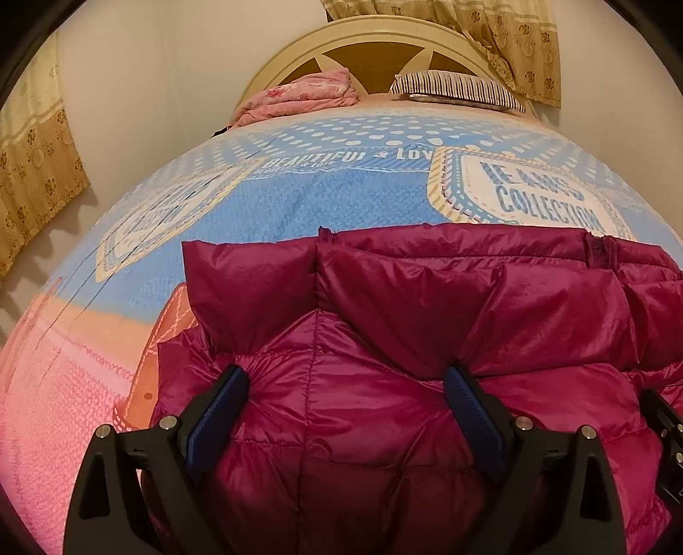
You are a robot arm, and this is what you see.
Query: what depth is the striped pillow @ (456, 87) at
I need it in m. A rough figure will do. Leave out the unit.
Result: 0.84
Query: Measure how far the folded pink blanket @ (303, 96) and the striped pillow @ (456, 87) are from each other. I need it in m. A rough figure will do. Leave out the unit.
Result: 0.70
Query: What's the depth of the folded pink blanket @ (303, 96) in this frame? I need it in m. A rough figure will do. Leave out the unit.
Result: 0.90
Query: How far from the surface at (488, 339) is the bed cover @ (341, 200)? I need it in m. A rough figure will do. Leave out the unit.
Result: 0.21
Query: Where along the depth axis is the bed cover @ (341, 200), counting from the camera? I need it in m. A rough figure will do. Leave out the unit.
Result: 0.26
Query: Tell me if the surface at (488, 339) is nearer to the camera than 0.06 m. Write 1 for yes and 0 for no.
Result: 0
Query: Please tell me the depth of the surface at (454, 247) as seen from the camera. I need it in m. A rough figure will do. Leave out the unit.
Result: 0.10
Query: Tell me how far into the scene the surface at (510, 97) sits, measured from the camera. I need it in m. A rough figure will do. Leave out the unit.
Result: 0.77
